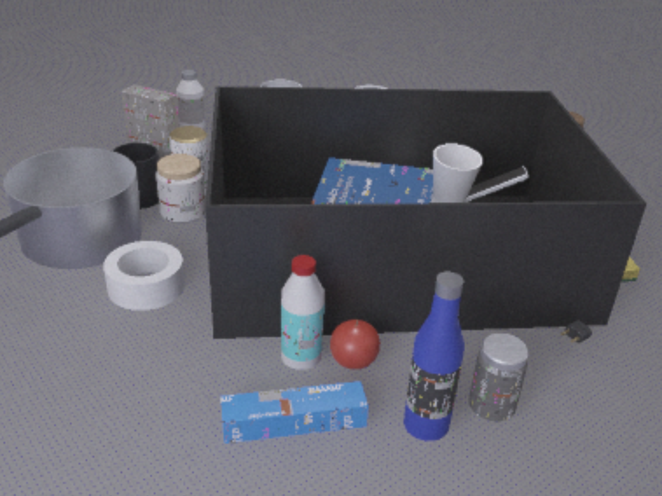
### Would you say the cup seen at 453,179 or the bottle seen at 303,315 is farther from the camera?
the cup

### Quick one: depth of the spot at 304,133? Use mm.
1333 mm

### What's the distance from my viewpoint to the spot at 170,257? Use mm.
1150 mm

